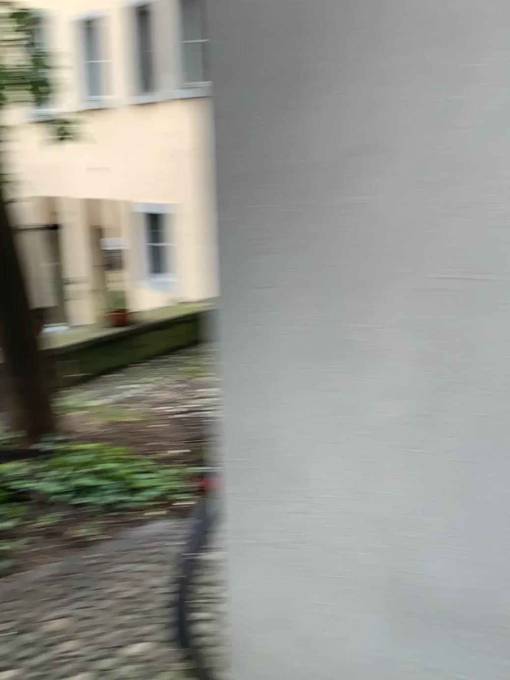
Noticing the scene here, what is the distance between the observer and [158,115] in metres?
1.68

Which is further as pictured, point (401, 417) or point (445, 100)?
point (401, 417)

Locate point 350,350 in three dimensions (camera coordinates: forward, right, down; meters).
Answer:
(1.60, 0.19, 0.02)

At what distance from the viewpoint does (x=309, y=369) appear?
166cm

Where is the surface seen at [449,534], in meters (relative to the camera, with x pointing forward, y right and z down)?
(1.59, 0.39, 0.39)

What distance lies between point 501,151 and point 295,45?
0.44 metres

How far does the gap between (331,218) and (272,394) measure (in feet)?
1.34

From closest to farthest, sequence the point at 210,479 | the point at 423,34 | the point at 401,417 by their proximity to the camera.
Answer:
1. the point at 423,34
2. the point at 401,417
3. the point at 210,479

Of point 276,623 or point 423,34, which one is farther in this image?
point 276,623

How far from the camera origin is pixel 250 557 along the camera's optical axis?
6.01ft

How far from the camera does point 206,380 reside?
179 centimetres

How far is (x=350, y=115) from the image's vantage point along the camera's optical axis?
149 centimetres

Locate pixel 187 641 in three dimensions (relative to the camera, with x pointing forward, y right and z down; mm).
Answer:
(2005, -171, 771)

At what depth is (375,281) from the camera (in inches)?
60.7

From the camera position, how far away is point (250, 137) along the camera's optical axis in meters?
1.60

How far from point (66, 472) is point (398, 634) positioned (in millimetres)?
3145

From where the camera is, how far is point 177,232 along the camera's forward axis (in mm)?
1719

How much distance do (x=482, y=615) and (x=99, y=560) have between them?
2.31m

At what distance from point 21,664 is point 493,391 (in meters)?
2.02

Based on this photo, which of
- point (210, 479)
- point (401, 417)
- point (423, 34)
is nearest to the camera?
point (423, 34)

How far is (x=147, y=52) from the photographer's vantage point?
1661mm

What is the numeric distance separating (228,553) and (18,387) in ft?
11.0
